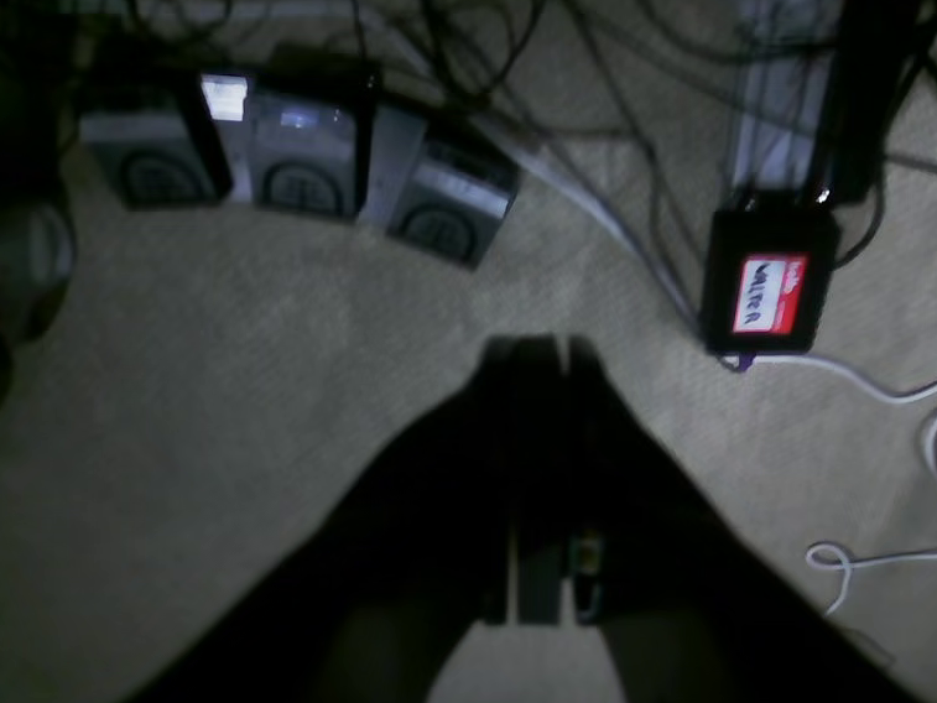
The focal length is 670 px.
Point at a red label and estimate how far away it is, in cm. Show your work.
Pixel: (769, 287)
Edge pixels: (763, 334), (776, 252)
Size in pixels = √((776 - 763)² + (334 - 252)²) = 83 px
Actual size ≈ 6.9 cm
Depth = focal length · actual size / size in pixels = 670 · 6.9 / 83 = 55.7 cm
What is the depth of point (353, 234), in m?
0.592
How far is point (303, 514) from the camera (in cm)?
84.0
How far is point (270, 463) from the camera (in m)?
0.783
